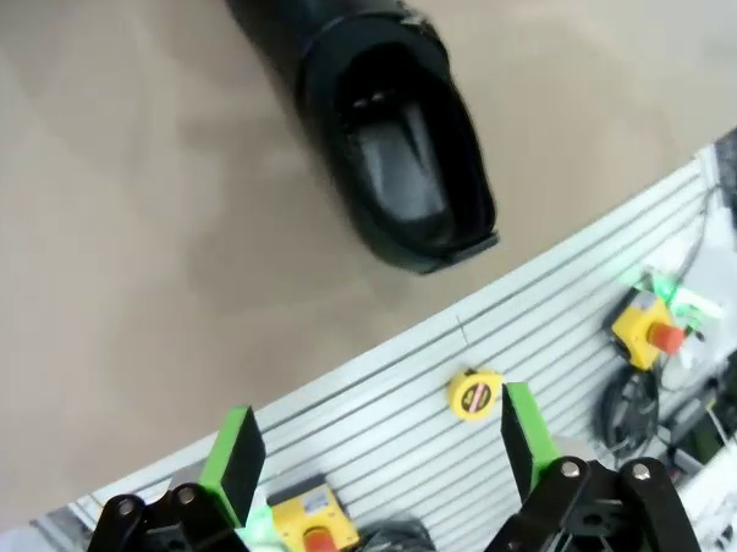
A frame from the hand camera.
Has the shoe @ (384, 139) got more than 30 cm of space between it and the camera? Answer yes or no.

No.

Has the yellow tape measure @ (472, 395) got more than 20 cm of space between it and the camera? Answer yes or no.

Yes.

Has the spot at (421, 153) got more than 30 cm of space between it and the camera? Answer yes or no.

No.

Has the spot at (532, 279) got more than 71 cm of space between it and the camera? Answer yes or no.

No.

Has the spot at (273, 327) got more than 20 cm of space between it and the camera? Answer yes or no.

Yes.

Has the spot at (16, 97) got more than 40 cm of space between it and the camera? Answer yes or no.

No.

